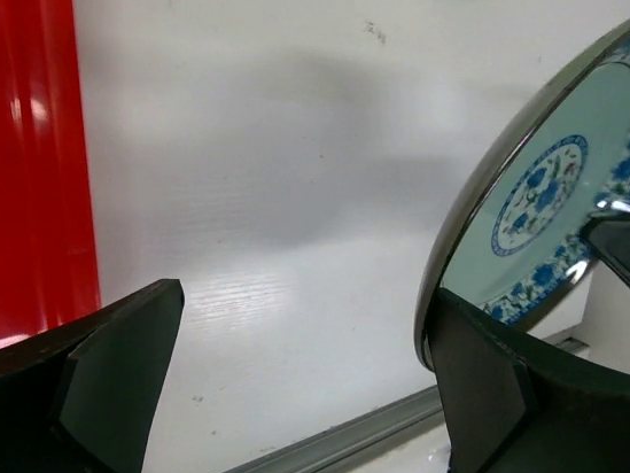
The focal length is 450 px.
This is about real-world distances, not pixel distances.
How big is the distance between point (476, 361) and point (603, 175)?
14.5 centimetres

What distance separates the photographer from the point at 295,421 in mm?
435

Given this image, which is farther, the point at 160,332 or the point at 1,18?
the point at 1,18

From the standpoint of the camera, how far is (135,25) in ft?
0.898

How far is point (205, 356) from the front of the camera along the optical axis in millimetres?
358

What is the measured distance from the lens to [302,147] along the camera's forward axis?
36.4 cm

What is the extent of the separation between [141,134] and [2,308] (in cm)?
13.3

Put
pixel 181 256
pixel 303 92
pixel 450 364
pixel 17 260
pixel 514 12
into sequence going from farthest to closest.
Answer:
1. pixel 514 12
2. pixel 303 92
3. pixel 181 256
4. pixel 17 260
5. pixel 450 364

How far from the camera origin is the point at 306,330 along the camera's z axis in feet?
1.359

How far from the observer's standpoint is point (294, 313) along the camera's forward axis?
40.1cm

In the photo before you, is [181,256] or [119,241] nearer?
[119,241]

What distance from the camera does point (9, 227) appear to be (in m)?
0.257

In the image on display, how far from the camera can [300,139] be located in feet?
1.184

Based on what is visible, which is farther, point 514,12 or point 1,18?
point 514,12

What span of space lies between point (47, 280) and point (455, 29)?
40.6cm

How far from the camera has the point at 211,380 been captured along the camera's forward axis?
0.367m

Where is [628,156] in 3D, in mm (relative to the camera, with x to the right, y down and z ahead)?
(135, -34, 192)

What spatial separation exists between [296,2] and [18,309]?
0.912 ft

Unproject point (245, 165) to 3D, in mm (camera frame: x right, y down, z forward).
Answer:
(-52, -53, 338)

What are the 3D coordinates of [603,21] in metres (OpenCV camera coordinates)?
(0.378, -0.282, 0.586)

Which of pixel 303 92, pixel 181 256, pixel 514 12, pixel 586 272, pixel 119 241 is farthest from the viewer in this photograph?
pixel 514 12

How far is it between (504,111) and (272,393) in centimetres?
39.4

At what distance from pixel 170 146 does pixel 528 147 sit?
0.230 meters
